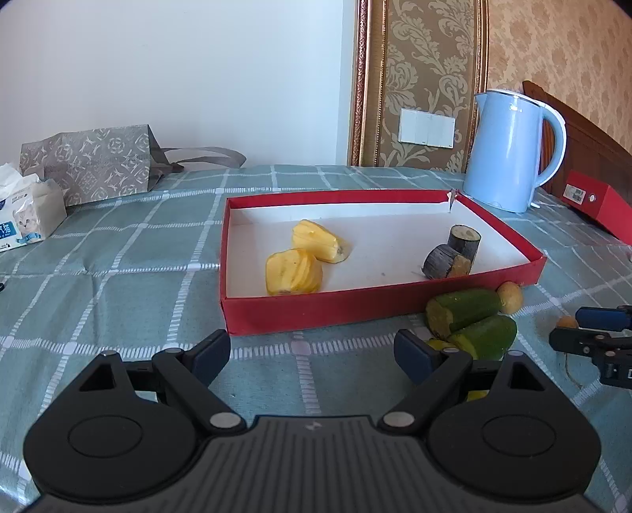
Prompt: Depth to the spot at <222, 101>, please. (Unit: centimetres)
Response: The spot at <222, 101> sits about 64.0 centimetres away.

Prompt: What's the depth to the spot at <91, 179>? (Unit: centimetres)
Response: It's roughly 38.3 centimetres from the lens.

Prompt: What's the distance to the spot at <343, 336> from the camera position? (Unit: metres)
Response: The camera is 0.203 metres from the spot at <343, 336>.

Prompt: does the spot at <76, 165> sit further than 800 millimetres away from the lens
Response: no

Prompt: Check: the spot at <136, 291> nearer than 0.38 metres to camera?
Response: yes

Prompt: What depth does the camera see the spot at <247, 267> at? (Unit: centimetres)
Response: 26.3 centimetres from the camera.

